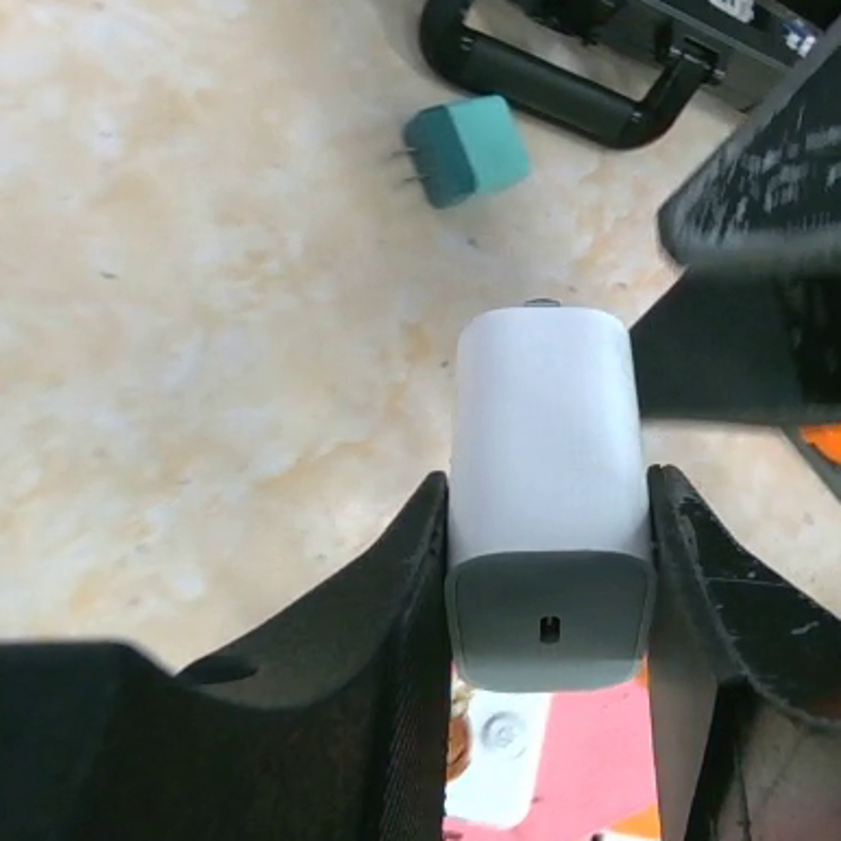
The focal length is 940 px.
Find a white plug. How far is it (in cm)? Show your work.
Pixel: (547, 467)
Endpoints: (551, 306), (551, 689)
Size in pixels = 689 - 306 = 383 px
Physical size ≈ 5.5 cm
Depth = focal length × physical size / size in pixels = 940 × 5.5 / 383 = 13.5 cm
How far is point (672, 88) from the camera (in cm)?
46.5
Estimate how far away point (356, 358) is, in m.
0.402
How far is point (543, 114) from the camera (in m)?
0.459
